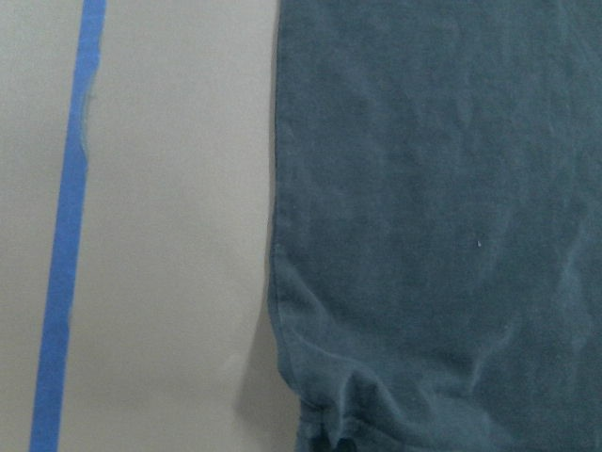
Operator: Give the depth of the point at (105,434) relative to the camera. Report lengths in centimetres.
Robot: 16.8 centimeters
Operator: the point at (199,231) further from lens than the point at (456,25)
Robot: no
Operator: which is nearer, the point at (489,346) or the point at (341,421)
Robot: the point at (341,421)
